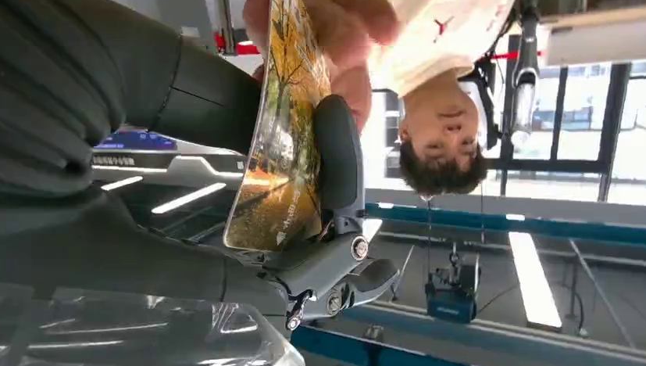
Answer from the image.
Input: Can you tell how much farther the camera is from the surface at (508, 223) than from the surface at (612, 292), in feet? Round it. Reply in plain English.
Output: 2 ft.
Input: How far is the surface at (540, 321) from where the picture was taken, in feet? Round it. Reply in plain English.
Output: 7 ft or so.
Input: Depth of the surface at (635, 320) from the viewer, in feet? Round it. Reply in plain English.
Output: About 8 ft from the camera.
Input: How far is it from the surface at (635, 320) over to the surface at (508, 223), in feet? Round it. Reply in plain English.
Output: The distance is about 4 ft.
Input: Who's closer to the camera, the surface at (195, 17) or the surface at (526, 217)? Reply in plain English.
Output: The surface at (195, 17), it seems.
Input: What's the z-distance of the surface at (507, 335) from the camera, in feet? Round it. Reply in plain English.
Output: It's roughly 6 ft from the lens.
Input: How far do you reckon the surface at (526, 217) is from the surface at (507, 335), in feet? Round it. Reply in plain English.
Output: Roughly 6 ft.
